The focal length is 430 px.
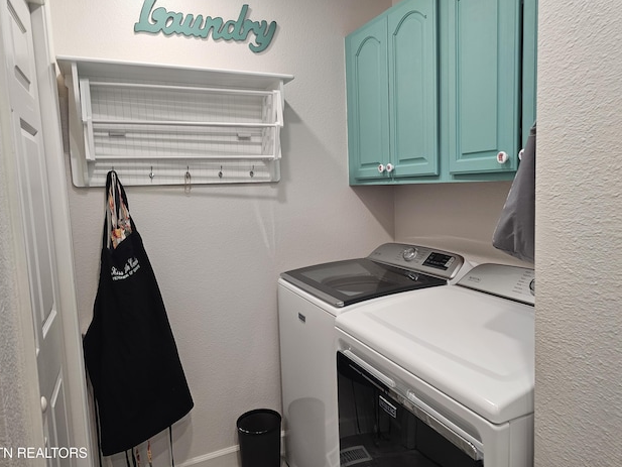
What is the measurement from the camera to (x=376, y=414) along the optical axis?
4.46 feet

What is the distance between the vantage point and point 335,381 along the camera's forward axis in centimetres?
161

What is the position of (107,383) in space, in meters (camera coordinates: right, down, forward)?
(-0.84, 0.62, 1.76)

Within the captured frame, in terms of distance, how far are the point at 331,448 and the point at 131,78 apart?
172 cm

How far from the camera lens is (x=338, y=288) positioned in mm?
1790

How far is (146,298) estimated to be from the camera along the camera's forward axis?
71.6 inches

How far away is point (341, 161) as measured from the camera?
2278mm

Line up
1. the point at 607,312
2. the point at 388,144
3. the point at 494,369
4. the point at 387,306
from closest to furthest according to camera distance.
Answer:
1. the point at 607,312
2. the point at 494,369
3. the point at 387,306
4. the point at 388,144

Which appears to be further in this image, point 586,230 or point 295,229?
point 295,229

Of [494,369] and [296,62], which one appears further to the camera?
[296,62]

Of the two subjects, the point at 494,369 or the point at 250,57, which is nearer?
the point at 494,369

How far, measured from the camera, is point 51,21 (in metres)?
1.69

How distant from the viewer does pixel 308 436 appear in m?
1.87

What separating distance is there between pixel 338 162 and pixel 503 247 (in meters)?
1.34

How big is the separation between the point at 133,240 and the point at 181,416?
815mm

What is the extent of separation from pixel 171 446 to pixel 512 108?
2.04 meters

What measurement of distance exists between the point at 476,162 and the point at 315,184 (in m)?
0.90

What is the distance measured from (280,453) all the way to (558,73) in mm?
2049

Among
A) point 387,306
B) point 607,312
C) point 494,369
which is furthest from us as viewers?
point 387,306

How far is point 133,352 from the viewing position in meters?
1.80

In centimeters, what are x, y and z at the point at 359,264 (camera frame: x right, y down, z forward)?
(25, 16, 218)

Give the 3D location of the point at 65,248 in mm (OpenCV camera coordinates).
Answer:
(-935, 57, 1622)

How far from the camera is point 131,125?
6.04 feet
